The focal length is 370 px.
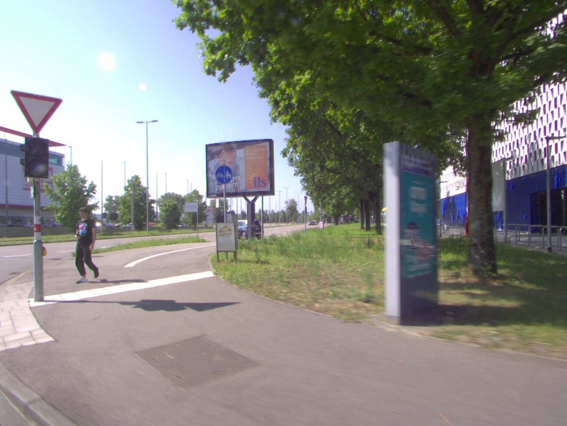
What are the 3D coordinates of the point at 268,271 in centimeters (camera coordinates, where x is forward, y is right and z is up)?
(994, -40, -149)

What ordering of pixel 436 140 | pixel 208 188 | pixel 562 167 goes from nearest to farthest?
1. pixel 436 140
2. pixel 208 188
3. pixel 562 167

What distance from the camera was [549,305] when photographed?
20.0 ft

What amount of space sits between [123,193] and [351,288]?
71743 mm

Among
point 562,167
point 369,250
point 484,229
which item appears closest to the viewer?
point 484,229

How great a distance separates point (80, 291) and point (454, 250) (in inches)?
539

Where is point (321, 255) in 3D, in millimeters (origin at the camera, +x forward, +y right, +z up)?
(14329, 1443, -1552)

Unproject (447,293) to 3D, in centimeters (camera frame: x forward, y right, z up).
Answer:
(703, 306, -145)

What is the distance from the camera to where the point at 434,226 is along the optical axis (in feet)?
19.6

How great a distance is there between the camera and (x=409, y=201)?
5.34 meters

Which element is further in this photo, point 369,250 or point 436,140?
point 369,250

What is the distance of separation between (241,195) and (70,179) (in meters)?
46.5

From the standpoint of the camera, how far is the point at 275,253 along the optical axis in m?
14.8

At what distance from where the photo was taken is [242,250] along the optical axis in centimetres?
1497

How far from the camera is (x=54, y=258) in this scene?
592 inches

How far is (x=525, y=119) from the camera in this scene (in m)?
7.52

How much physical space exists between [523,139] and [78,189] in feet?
181

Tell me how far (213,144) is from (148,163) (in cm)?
2387

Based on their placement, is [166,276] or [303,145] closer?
[166,276]

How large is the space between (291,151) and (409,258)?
1438 cm

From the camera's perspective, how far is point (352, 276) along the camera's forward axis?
30.0 feet

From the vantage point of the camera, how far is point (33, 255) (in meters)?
16.1

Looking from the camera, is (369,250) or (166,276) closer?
(166,276)
